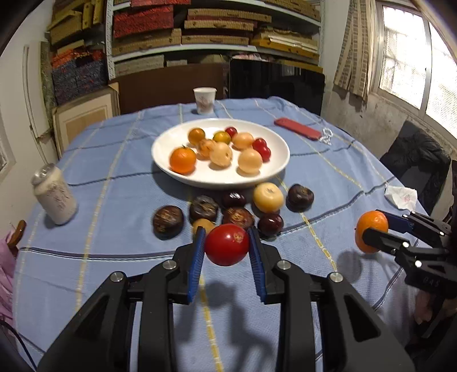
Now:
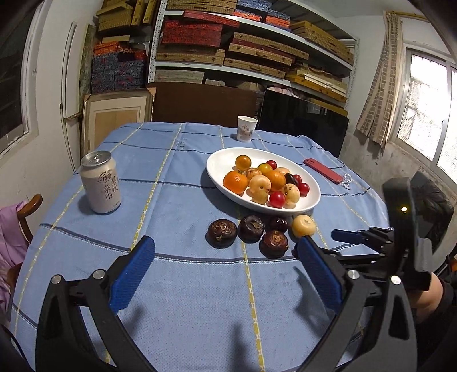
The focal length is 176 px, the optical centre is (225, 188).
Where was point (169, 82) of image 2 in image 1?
[131, 74]
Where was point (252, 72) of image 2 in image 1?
[213, 45]
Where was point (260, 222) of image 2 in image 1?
[211, 201]
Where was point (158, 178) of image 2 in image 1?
[110, 174]
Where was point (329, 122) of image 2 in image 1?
[305, 81]
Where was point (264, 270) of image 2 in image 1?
hidden
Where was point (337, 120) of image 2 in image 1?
[313, 78]
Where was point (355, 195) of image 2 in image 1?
[338, 150]
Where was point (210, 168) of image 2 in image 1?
[156, 152]
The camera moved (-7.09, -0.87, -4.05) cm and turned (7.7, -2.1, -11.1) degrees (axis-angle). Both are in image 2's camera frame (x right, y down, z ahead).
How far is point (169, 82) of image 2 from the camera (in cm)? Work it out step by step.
Match in image 1: (131, 74)
Lens distortion: too large to triangulate
Depth ≈ 113.6 cm
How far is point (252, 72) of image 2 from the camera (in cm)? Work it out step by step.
Match in image 1: (213, 45)
Lens distortion: too large to triangulate
Depth ≈ 119.6 cm
